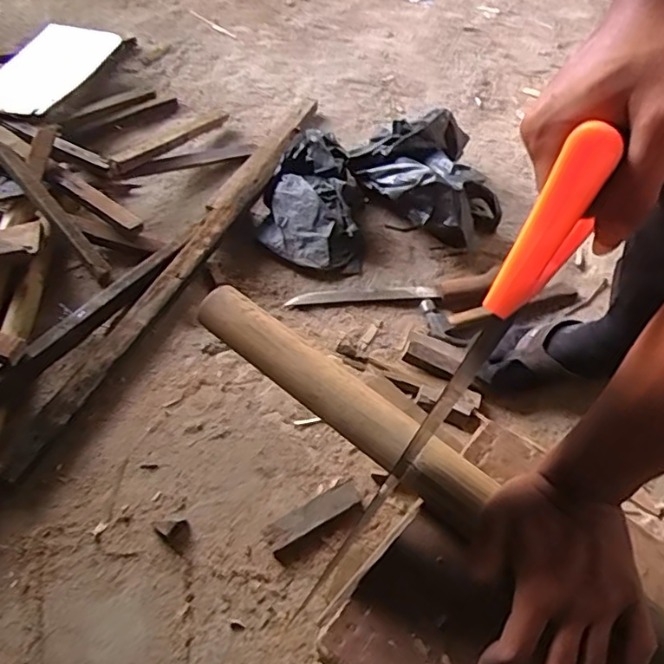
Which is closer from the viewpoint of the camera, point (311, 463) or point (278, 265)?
point (311, 463)

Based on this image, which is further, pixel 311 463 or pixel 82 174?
pixel 82 174

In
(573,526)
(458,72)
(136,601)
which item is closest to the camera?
(573,526)

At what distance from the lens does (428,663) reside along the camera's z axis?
390mm

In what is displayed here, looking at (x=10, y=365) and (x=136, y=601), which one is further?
(x=10, y=365)

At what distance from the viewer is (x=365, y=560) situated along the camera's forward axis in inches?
23.86

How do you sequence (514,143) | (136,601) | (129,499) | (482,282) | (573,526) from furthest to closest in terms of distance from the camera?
(514,143), (482,282), (129,499), (136,601), (573,526)

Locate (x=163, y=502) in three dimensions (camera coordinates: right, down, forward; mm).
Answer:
(-203, 205, 689)

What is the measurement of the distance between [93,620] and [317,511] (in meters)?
0.27

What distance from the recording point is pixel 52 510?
27.17 inches

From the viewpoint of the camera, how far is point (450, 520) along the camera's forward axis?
1.445 feet

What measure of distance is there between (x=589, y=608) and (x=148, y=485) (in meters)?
0.52

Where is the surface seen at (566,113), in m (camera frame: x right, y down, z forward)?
(0.107, -0.100, 0.261)

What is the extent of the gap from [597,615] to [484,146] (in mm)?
958

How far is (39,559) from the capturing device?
0.65 m

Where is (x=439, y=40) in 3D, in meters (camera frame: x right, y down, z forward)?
(0.252, -0.687, 1.348)

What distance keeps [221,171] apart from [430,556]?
0.86 m

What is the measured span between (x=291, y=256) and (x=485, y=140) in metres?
0.49

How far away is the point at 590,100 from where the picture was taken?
254mm

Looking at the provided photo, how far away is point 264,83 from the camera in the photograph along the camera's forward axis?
127.2 centimetres

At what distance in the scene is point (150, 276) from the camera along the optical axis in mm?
866

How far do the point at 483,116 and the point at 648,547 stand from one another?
977 millimetres

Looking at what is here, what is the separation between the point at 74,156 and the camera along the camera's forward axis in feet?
3.24
